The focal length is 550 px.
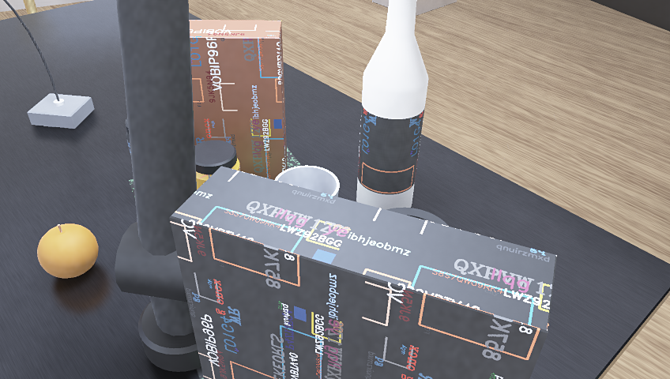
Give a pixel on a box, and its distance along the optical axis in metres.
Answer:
(241, 90), 0.674 metres

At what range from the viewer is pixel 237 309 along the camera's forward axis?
1.070 feet

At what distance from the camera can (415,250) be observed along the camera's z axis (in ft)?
0.927

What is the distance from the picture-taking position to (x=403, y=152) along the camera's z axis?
2.172 feet

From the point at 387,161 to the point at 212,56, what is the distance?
0.795 ft

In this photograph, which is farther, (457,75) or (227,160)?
(457,75)

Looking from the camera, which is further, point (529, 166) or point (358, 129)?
point (529, 166)

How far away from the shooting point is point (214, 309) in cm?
33.6

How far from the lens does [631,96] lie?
7.743 feet

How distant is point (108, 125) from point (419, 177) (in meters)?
0.508

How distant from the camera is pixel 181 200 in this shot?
0.455 meters

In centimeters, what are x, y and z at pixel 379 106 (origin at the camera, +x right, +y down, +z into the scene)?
(5.1, -9.5, 62.8)

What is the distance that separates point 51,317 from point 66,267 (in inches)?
2.14

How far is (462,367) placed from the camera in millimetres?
278

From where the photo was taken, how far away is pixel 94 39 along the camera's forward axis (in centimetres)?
117.7

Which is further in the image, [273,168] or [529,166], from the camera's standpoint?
[529,166]

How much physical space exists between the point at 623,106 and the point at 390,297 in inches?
93.48

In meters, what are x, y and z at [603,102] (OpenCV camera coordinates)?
(1.133, -0.369, 2.315)
